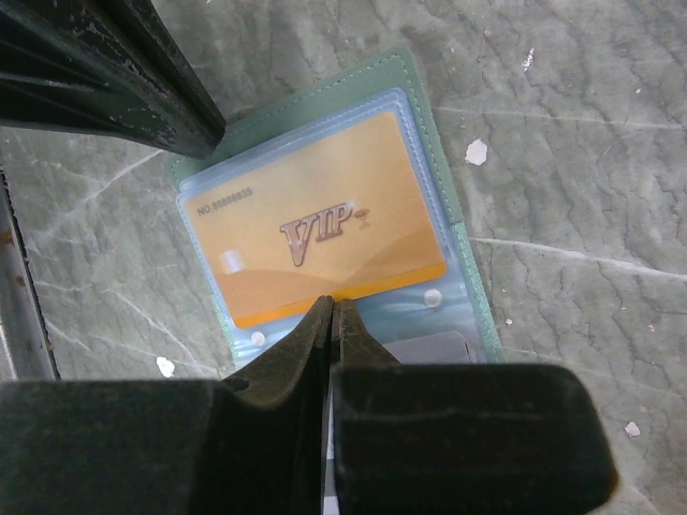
Would you say the spot at column 135, row 109 is behind the spot at column 373, row 136, depth-wise, from the camera's view?
A) No B) Yes
Answer:
A
Find how much deeper the spot at column 482, row 178 is than the spot at column 470, row 383 in this image.
A) 2.1 cm B) 10.0 cm C) 4.6 cm
Answer:
B
What's the range from the camera to the spot at column 332, row 69?
A) 31.6 cm B) 6.7 cm C) 14.6 cm D) 3.1 cm
Answer:
C
So how far away from us is the spot at column 336, row 74 in this picture?
A) 3.1 cm B) 14.4 cm C) 6.7 cm
Answer:
B
how far away is the spot at column 313, row 205 from the camera in this shot
A) 7.3 cm B) 22.6 cm C) 10.6 cm D) 15.5 cm
Answer:
D
What is the direct line distance between the spot at column 373, row 136 and the spot at column 135, row 109?
A) 0.9 cm B) 3.6 cm C) 1.8 cm D) 7.5 cm
Answer:
D
How far is the spot at column 482, row 178 away from the spot at column 470, row 383?
A) 19.2 cm B) 11.1 cm
Answer:
B
